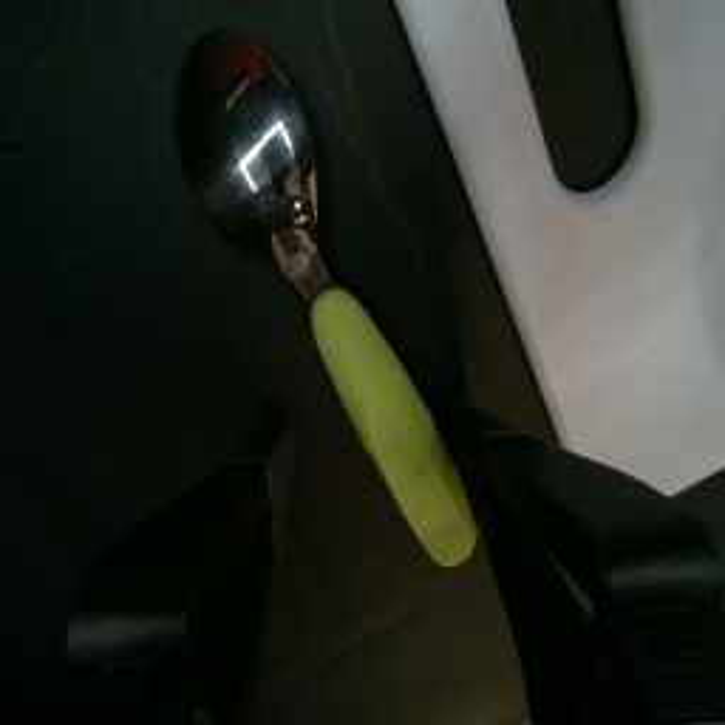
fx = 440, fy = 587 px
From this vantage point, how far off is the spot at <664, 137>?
The spot at <664, 137> sits about 107 millimeters away.

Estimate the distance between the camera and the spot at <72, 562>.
Roughly 163 millimeters from the viewpoint.

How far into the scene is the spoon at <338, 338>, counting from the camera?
Around 115 millimeters.

